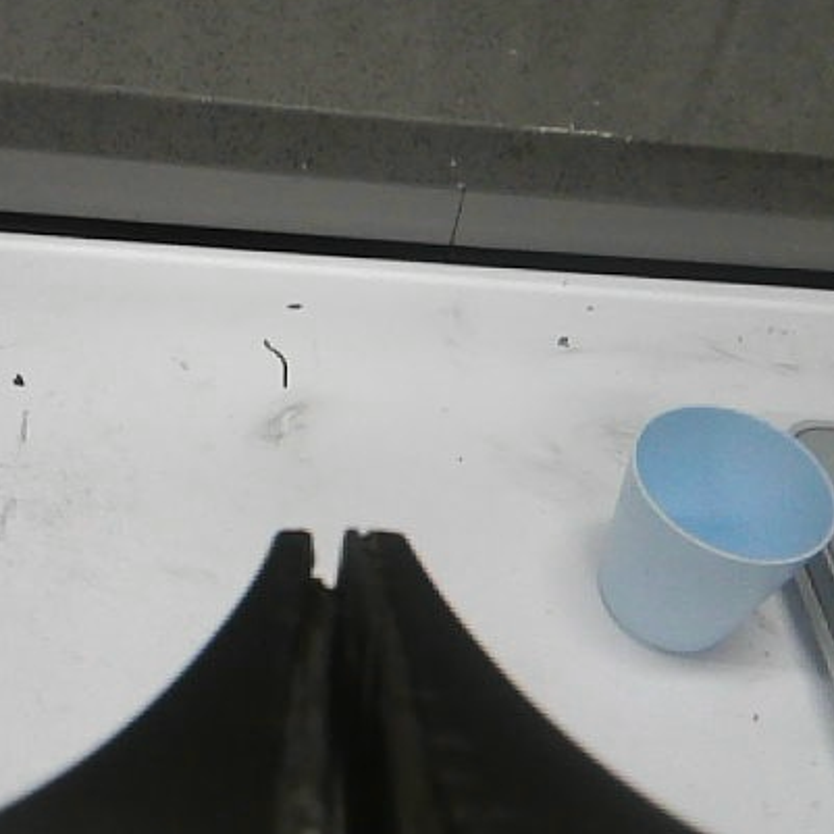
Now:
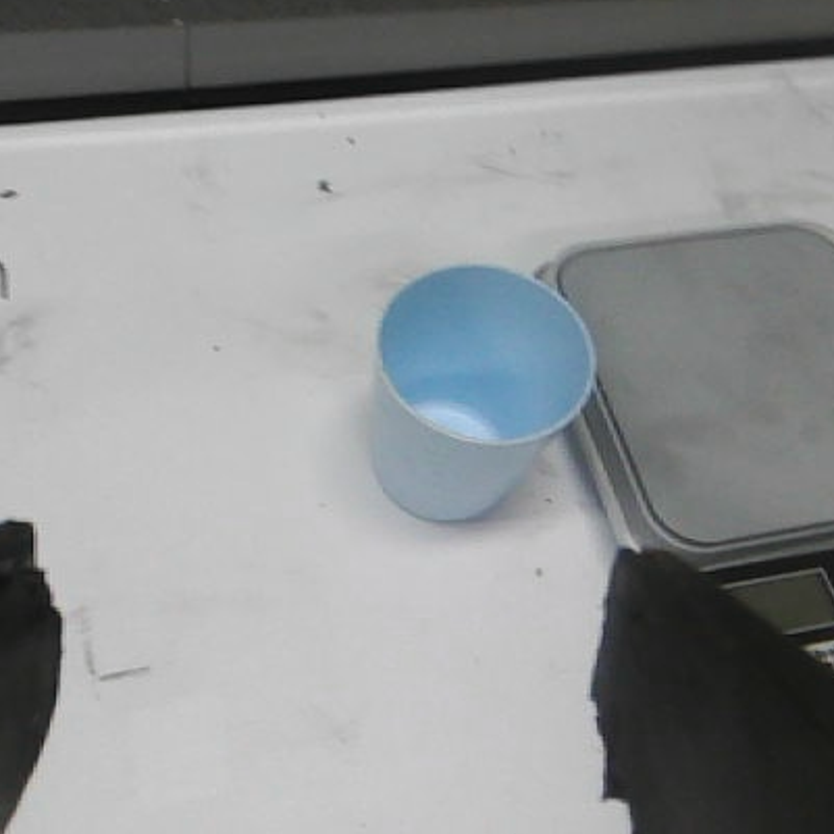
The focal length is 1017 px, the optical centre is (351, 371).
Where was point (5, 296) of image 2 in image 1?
[286, 386]
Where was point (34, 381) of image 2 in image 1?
[300, 459]
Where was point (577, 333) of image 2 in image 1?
[821, 484]
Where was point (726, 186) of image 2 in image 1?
out of view
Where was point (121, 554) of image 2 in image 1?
hidden
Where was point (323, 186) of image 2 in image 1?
[563, 341]
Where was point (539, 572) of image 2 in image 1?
[756, 717]
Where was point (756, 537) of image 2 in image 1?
out of view
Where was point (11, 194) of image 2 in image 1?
[297, 306]
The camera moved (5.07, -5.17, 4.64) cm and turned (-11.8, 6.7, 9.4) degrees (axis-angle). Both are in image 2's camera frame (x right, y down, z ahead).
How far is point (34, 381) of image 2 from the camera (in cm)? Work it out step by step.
In image 1: (300, 459)
Lens distortion: small
With the camera's turn undone = (300, 459) rotated by (11.8, -6.7, -9.4) degrees = (177, 266)
Shift in x = 177 − 34 = 143 px
Pixels from centre = 177 − 351 = -174 px
Depth = (focal length × move right − pixels from centre × move ahead) / shift = (1017 × 5.07 − (-174) × 4.64) / 143 = (5156.19 − (-807.36)) / 143 = 5963.55 / 143 = 41.7 cm
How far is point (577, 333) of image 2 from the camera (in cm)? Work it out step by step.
In image 1: (821, 484)
Lens distortion: small
With the camera's turn undone = (821, 484) rotated by (11.8, -6.7, -9.4) degrees = (680, 208)
Shift in y = 208 − 333 = -125 px
Pixels from centre = 208 − 371 = -163 px
Depth = (focal length × move down − pixels from centre × move ahead) / shift = (1017 × (-5.17) − (-163) × 4.64) / (-125) = (-5257.89 − (-756.32)) / (-125) = -4501.57 / (-125) = 36.0 cm
